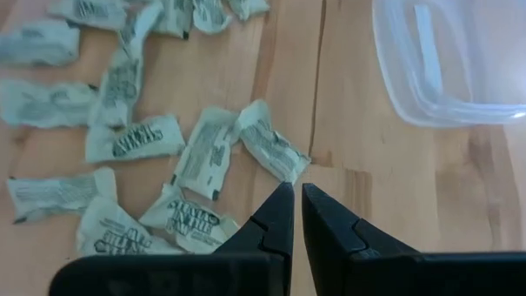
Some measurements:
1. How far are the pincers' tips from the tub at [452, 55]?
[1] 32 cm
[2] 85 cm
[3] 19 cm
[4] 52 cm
[3] 19 cm
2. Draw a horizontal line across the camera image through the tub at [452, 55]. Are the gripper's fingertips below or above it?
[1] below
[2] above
[1] below
